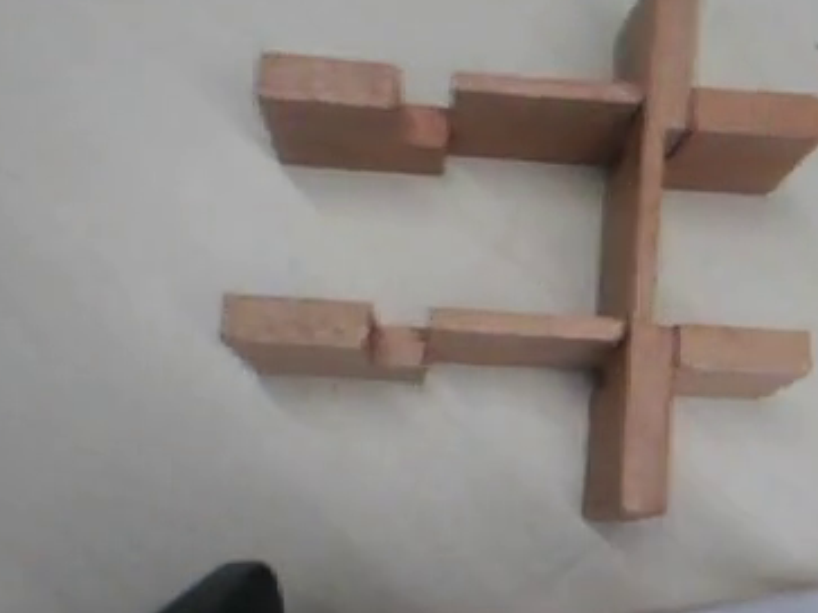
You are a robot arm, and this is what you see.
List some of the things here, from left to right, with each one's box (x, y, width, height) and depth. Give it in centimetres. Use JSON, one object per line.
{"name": "brown wooden block", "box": [221, 295, 153, 81], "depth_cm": 13.3}
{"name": "brown wooden block", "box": [257, 52, 191, 122], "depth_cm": 14.5}
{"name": "brown wooden block", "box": [370, 325, 58, 58], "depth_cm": 14.3}
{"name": "brown wooden block", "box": [426, 309, 198, 61], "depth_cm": 14.3}
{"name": "brown wooden block", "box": [448, 72, 194, 95], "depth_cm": 15.2}
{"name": "brown wooden block", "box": [584, 322, 92, 199], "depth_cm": 13.9}
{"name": "brown wooden block", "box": [597, 124, 68, 194], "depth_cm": 14.8}
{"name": "brown wooden block", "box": [674, 325, 137, 74], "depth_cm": 14.1}

